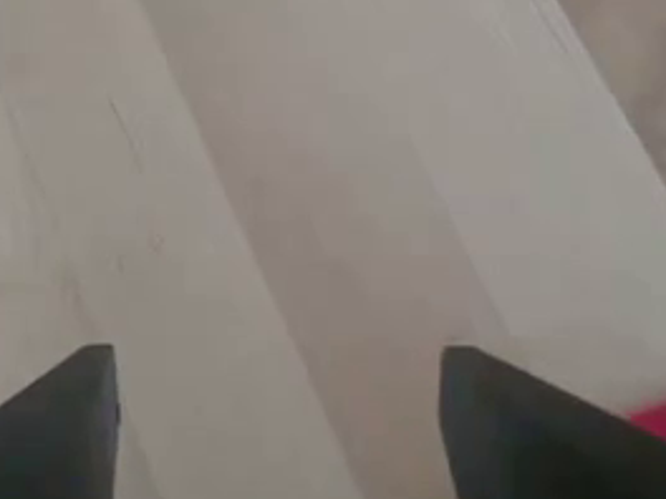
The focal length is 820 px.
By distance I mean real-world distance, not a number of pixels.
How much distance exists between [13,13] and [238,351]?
114 millimetres

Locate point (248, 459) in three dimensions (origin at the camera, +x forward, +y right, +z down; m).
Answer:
(0.194, -0.020, 0.050)

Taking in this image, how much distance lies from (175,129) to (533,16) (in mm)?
90

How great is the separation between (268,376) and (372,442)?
2.8 centimetres

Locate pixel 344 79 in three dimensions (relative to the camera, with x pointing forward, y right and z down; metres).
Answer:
(0.206, 0.002, -0.042)

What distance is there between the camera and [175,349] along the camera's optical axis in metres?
0.200

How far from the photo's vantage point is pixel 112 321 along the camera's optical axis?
20.3cm

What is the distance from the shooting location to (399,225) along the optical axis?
199mm

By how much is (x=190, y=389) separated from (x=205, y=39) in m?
0.090

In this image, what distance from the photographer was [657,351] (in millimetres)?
189

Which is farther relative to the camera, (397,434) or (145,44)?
(145,44)

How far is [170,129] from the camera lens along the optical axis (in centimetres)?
20.9

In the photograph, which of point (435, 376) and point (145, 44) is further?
point (145, 44)

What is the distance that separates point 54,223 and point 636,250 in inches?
5.52

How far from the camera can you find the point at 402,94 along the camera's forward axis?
0.204m

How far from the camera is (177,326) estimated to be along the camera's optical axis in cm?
20.1

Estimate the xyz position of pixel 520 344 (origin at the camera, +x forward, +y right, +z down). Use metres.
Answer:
(0.192, 0.041, 0.021)

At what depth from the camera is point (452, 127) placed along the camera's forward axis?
7.91 inches

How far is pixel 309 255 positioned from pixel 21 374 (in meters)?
0.081

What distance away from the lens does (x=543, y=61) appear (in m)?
0.201
